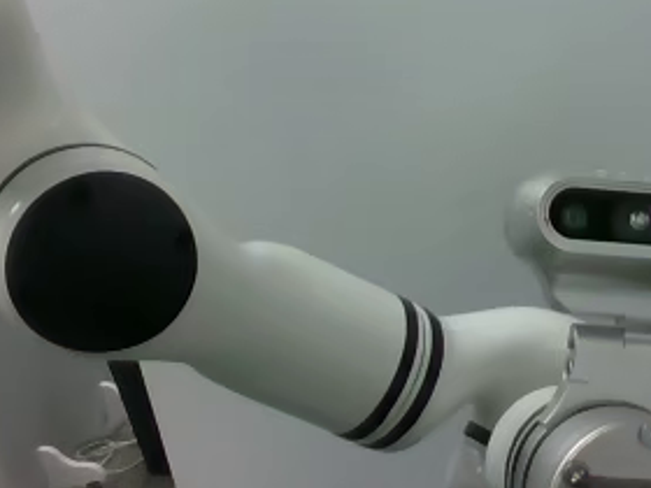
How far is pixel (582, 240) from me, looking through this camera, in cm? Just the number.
46

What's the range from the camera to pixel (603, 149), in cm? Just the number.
74

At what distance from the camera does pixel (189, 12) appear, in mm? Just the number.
773

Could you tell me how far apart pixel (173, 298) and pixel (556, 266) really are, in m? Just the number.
0.13

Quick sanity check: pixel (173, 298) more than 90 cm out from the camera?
Nope.

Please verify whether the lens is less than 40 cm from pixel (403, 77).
Nope.

